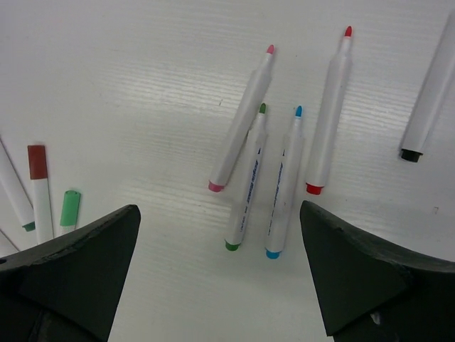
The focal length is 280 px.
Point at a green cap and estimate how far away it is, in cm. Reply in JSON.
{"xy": [72, 199], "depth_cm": 24.7}
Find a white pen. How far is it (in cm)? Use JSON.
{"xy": [291, 157], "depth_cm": 20.3}
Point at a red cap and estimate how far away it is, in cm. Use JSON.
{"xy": [37, 151], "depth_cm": 24.5}
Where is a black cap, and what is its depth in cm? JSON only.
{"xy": [411, 156], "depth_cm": 18.1}
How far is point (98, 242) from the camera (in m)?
0.103
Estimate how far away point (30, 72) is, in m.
0.239
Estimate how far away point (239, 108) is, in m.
0.206
